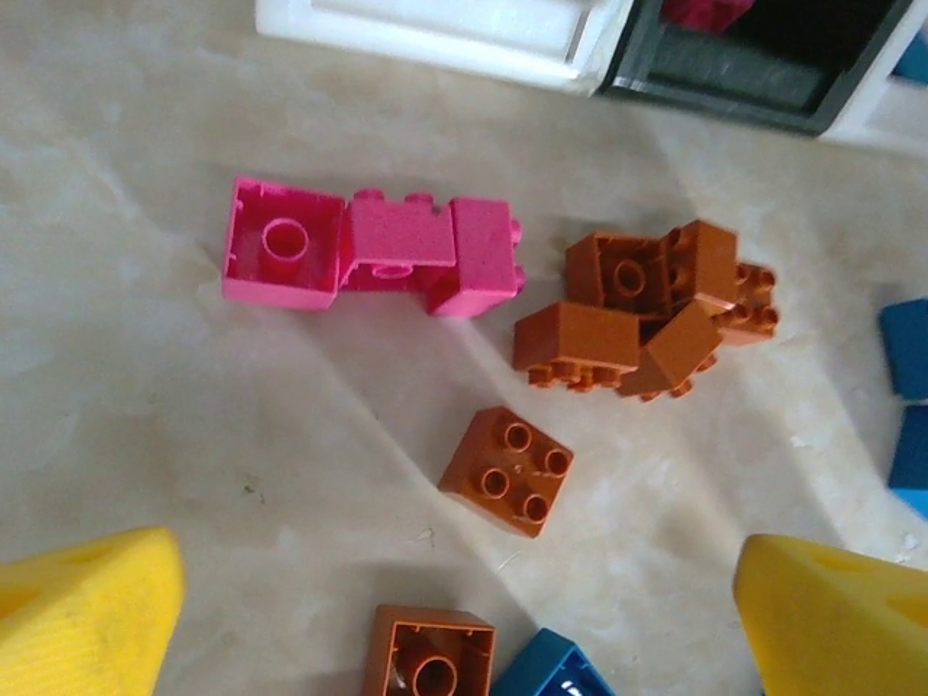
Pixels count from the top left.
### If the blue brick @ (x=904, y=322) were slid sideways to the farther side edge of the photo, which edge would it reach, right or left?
left

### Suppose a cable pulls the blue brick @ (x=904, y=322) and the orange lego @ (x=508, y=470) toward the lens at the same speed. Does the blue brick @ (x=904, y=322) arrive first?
no

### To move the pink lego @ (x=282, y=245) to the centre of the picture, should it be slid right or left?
right

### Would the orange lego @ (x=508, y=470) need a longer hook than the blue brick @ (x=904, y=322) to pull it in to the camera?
no

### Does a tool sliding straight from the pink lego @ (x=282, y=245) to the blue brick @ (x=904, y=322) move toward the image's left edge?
no

